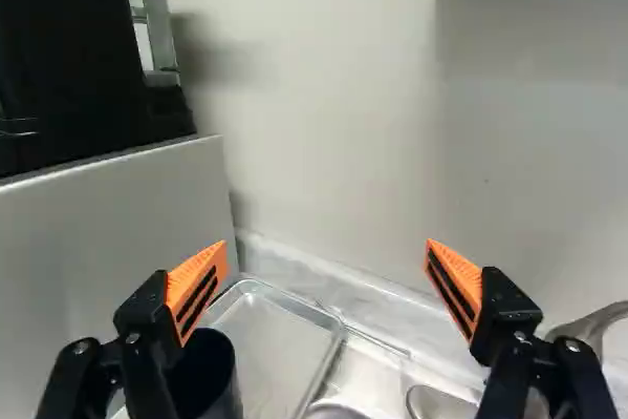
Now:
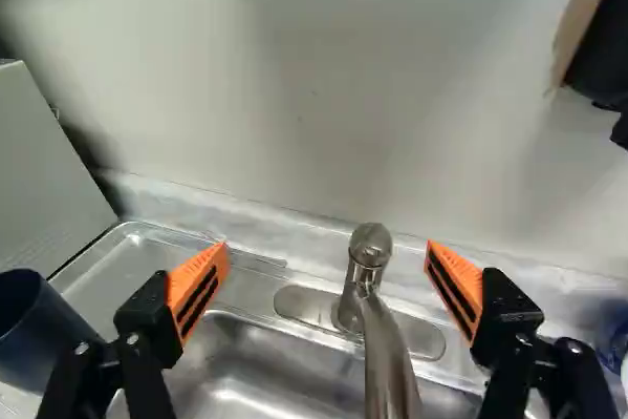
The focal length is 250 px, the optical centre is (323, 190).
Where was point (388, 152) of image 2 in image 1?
[565, 249]
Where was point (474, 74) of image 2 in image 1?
out of view
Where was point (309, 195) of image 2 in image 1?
hidden
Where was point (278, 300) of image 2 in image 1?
[410, 402]
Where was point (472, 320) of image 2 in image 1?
on the gripper
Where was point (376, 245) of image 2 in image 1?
hidden
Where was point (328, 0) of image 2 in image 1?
[525, 108]
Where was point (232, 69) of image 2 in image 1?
[400, 156]
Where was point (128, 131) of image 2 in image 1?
[271, 197]
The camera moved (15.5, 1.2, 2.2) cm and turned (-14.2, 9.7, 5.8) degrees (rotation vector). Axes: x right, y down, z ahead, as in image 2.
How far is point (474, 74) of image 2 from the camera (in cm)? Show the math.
In image 1: out of view, so can't triangulate
Depth by eye ≈ 25.0 cm
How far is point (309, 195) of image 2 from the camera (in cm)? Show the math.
In image 1: hidden, so can't triangulate
Depth by eye ≈ 40.8 cm
